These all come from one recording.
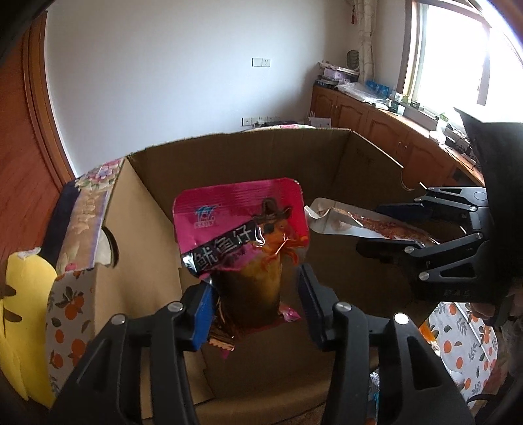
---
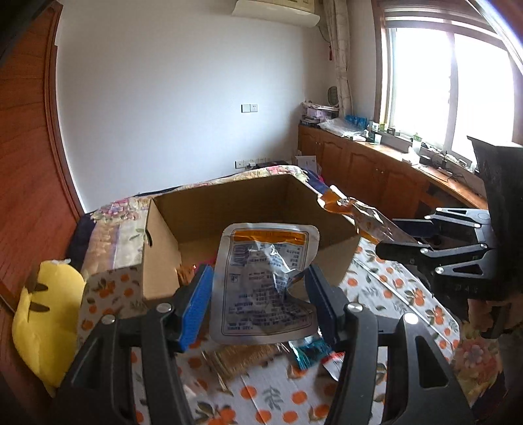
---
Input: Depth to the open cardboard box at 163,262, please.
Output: 29.2cm
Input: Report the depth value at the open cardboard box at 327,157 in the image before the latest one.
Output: 27.7cm
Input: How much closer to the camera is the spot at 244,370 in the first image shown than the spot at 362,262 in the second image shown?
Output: 23.2cm
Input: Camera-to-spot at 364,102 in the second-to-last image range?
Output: 125.0cm
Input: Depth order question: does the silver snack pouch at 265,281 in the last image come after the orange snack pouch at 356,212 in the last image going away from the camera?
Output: No
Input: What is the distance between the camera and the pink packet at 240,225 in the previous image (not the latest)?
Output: 11.4cm
